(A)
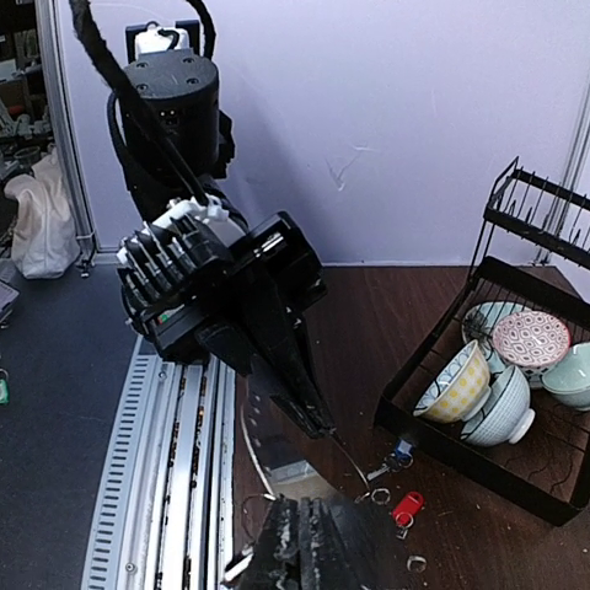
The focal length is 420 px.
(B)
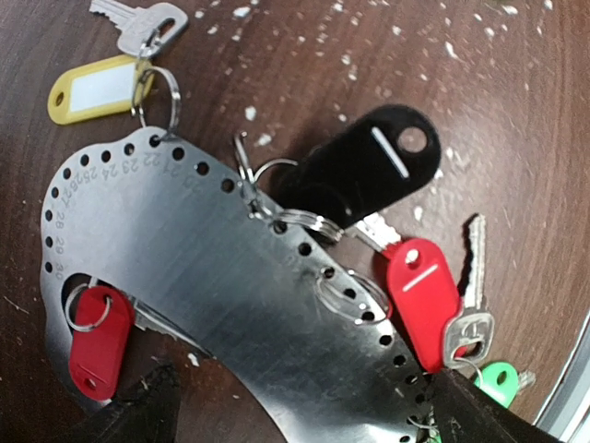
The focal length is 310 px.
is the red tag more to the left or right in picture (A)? right
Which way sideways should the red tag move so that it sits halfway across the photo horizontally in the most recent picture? right
